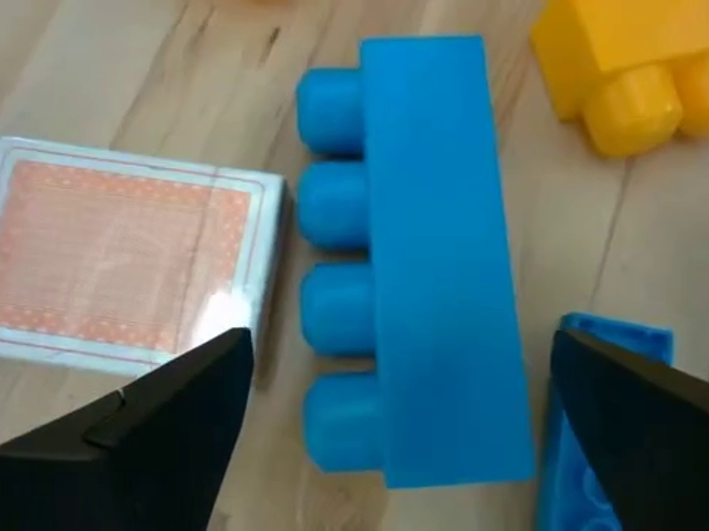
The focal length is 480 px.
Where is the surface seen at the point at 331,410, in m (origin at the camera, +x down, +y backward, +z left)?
(0.038, -0.123, 0.006)

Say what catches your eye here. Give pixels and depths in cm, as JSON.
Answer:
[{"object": "pink-white card", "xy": [112, 251], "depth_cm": 14.1}, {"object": "yellow block", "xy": [658, 67], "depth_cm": 14.6}, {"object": "long blue block", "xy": [429, 251], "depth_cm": 13.1}]

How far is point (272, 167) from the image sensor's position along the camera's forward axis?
0.551ft

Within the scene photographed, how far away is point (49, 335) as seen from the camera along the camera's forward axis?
0.444 feet

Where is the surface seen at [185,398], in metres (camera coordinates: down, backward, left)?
(0.021, -0.075, 0.026)

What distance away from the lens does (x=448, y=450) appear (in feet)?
0.393

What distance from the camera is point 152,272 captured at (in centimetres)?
14.0

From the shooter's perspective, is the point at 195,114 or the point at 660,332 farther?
the point at 195,114

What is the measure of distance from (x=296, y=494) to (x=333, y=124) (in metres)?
0.113

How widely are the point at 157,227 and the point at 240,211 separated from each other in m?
0.025

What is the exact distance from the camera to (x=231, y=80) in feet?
0.576

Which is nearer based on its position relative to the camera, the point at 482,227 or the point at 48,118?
the point at 482,227

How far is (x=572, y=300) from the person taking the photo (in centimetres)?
15.9

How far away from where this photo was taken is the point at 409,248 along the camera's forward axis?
0.132 m

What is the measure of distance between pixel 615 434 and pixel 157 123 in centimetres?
16.7

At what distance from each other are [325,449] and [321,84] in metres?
0.104

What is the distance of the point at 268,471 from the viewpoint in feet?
0.479

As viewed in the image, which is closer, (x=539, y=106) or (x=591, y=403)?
(x=591, y=403)
